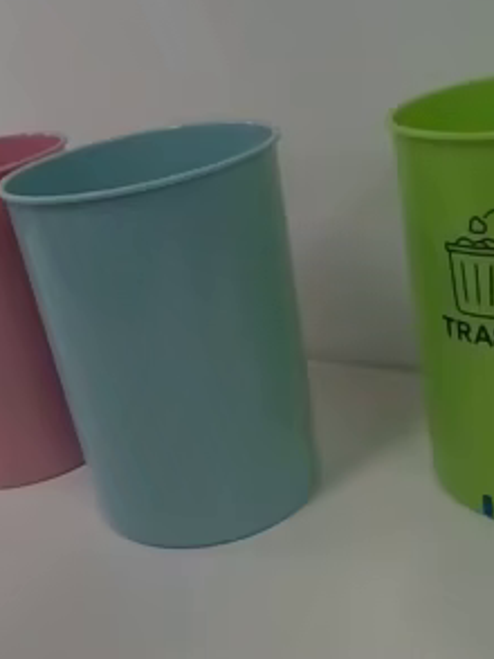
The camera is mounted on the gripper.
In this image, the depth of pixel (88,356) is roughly 48.9 centimetres.
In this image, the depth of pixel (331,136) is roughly 64.6 centimetres.
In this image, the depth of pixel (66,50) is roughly 75.1 centimetres.
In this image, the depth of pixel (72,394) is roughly 51.9 centimetres.
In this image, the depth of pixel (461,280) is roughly 45.3 centimetres.
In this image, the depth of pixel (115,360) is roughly 48.1 centimetres.
